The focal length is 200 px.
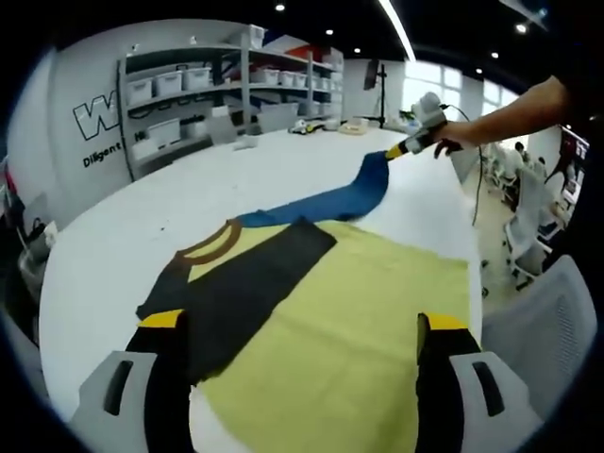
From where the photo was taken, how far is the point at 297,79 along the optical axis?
2.742m

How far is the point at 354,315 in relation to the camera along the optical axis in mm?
215

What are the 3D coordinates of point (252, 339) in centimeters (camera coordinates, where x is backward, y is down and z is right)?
(-18.9, 12.3, -5.8)

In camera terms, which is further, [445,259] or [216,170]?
[216,170]

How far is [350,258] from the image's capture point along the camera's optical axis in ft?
0.967

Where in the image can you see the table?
(113, 245)

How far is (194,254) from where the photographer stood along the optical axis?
11.58 inches

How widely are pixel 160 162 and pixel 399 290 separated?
2.634 m

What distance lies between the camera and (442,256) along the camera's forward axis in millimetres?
289

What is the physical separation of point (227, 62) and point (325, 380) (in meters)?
3.465

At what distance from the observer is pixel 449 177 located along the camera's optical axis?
2.060 ft

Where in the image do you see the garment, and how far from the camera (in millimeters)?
[311,311], 221 millimeters

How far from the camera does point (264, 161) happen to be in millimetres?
699

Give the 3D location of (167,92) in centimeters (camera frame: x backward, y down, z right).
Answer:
(-128.0, -130.6, -135.7)

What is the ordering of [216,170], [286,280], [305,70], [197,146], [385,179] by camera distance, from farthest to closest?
[305,70] > [197,146] > [216,170] > [385,179] > [286,280]

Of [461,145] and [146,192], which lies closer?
[461,145]

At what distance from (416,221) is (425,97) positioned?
27.1 cm

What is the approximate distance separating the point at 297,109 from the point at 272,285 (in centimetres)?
390.7

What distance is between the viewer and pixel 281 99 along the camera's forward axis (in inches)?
130.02
